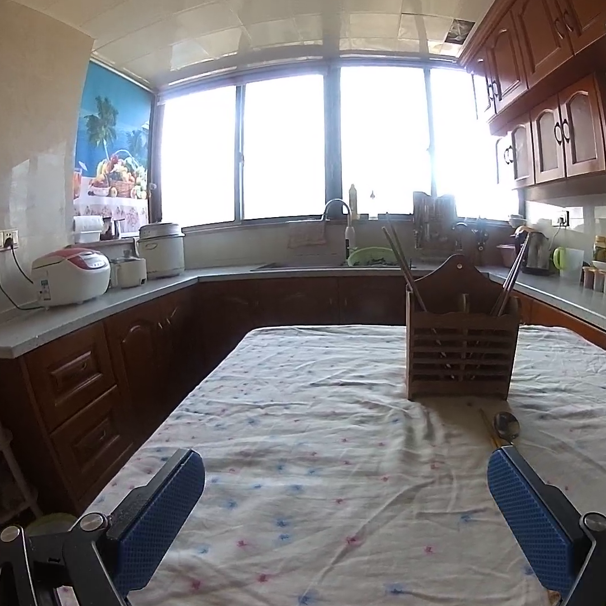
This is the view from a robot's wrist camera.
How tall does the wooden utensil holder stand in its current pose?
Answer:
About 155 mm.
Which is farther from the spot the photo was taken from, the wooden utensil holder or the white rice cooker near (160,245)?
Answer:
The white rice cooker.
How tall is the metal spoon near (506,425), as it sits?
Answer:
About 17 mm.
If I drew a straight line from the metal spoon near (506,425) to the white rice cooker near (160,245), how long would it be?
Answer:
About 1809 mm.
